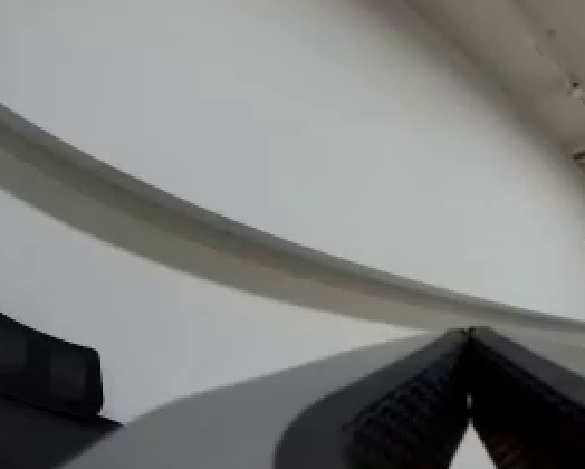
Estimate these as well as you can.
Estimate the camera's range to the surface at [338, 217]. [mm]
In camera coordinates, the surface at [338, 217] has a depth of 1151 millimetres.
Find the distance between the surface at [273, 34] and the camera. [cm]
The distance from the camera to the surface at [273, 34] is 121.4 centimetres.
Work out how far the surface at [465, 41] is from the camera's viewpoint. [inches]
Along the camera's viewing axis, the surface at [465, 41] is 67.8 inches out.
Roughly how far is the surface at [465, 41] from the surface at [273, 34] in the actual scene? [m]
Straight-line distance, the surface at [465, 41] to the surface at [273, 34]: 1.342 metres.
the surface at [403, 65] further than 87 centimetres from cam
yes
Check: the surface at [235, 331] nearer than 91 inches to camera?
yes
